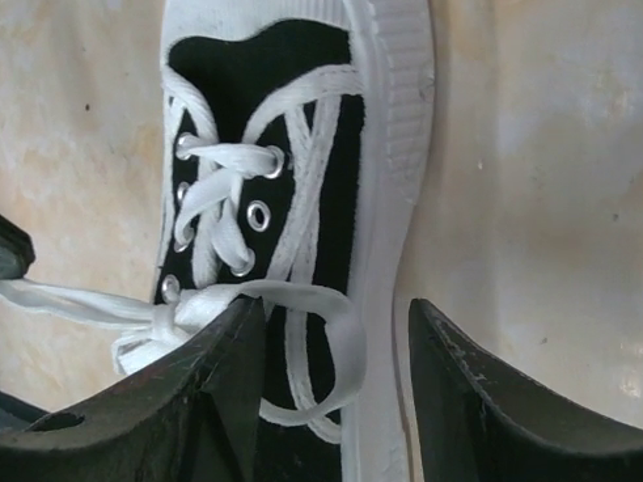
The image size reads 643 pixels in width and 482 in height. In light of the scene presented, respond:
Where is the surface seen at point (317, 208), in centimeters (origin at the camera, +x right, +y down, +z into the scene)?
(-0.1, -0.8, 14.6)

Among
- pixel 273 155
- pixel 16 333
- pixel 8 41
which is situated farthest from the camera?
pixel 16 333

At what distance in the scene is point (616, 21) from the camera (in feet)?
0.443

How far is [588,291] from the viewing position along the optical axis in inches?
6.11

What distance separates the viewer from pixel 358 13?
0.140 metres

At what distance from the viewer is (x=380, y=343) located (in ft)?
0.598

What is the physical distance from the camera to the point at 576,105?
0.477 feet

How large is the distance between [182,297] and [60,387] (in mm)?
281

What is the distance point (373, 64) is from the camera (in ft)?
0.470

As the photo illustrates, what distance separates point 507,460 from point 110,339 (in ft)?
1.015

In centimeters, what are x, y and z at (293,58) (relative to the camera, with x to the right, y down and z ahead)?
(-0.7, -4.7, 14.6)

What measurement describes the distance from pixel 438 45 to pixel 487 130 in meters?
0.030

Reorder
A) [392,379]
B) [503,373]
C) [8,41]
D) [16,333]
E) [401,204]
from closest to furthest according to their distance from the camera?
[503,373]
[401,204]
[392,379]
[8,41]
[16,333]

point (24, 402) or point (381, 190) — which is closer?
point (381, 190)

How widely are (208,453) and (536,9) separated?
0.133 metres

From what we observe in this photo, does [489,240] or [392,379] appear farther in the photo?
[392,379]

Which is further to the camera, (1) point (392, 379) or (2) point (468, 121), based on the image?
(1) point (392, 379)

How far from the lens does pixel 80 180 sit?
12.26 inches

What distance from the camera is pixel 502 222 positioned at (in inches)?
6.55

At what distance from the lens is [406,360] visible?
0.201m

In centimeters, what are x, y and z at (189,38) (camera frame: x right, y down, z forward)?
(-4.0, -6.1, 17.2)

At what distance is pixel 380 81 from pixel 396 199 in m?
0.036

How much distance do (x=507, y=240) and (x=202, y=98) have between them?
101 mm
